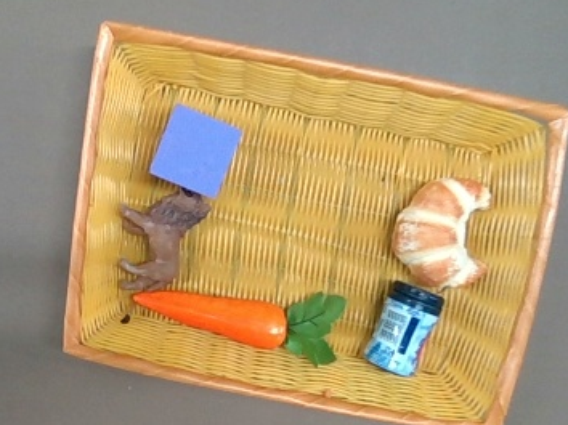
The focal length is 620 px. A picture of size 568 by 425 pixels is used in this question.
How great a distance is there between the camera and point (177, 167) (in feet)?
1.69

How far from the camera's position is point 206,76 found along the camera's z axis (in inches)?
21.47

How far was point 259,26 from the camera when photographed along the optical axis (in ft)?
1.91

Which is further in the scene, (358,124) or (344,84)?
(358,124)

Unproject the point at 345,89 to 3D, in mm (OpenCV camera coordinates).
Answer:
(49, -101, 538)

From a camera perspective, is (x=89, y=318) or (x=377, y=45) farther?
(x=377, y=45)

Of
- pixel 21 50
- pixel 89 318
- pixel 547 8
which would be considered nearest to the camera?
pixel 89 318

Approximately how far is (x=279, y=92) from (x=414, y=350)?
255 mm

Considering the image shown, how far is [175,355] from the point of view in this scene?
1.781 feet

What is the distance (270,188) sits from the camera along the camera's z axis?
583 mm

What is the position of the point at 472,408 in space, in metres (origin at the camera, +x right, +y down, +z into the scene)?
(0.168, 0.176, 0.565)

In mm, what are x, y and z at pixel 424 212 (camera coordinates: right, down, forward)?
(119, 1, 559)

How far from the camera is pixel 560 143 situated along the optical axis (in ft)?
1.78

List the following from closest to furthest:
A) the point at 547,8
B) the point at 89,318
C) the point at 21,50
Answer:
the point at 89,318 → the point at 21,50 → the point at 547,8

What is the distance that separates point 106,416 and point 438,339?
32.9 cm

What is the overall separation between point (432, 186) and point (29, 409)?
1.425 feet

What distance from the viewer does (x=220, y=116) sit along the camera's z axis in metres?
0.57

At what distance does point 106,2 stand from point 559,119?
1.313 ft

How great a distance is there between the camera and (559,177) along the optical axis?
54.5cm

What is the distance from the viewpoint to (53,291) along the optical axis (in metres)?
0.57

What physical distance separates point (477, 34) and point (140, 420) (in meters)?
0.48

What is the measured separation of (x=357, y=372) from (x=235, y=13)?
0.35 meters

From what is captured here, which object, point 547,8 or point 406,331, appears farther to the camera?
point 547,8
